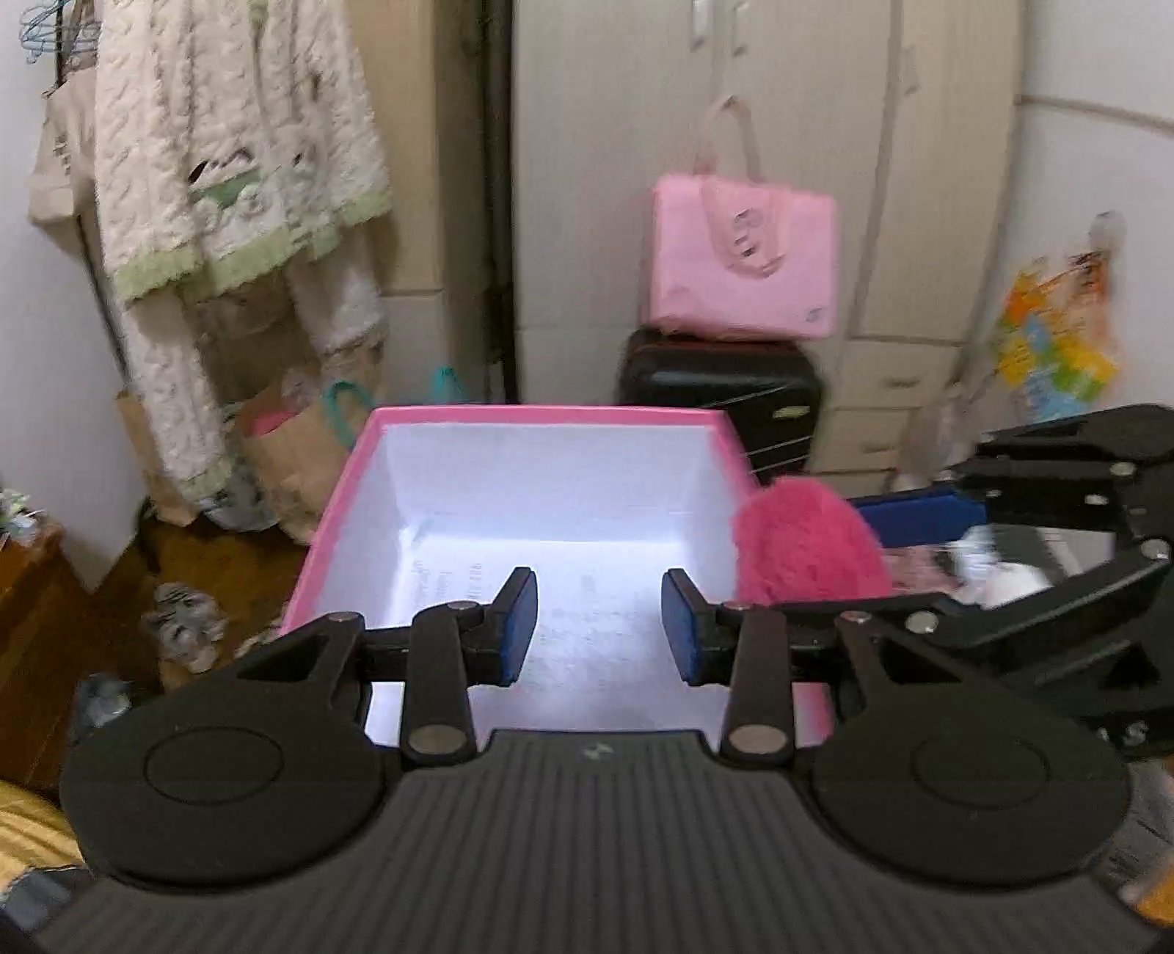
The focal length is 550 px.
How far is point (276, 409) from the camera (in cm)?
93.0
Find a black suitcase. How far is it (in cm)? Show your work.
Pixel: (768, 385)
Edge pixels: (619, 383), (818, 421)
Apparent span = sqrt((818 - 619)^2 + (421 - 383)^2) = 203 px
Real span ≈ 35.2 cm
Distance from the camera = focal length * real span / apparent span = 550 * 35.2 / 203 = 95.4 cm
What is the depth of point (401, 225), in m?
0.997
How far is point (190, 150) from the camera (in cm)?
48.0
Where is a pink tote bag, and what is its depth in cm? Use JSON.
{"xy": [743, 256], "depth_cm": 84.5}
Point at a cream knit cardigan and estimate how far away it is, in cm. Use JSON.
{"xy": [238, 157], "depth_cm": 54.4}
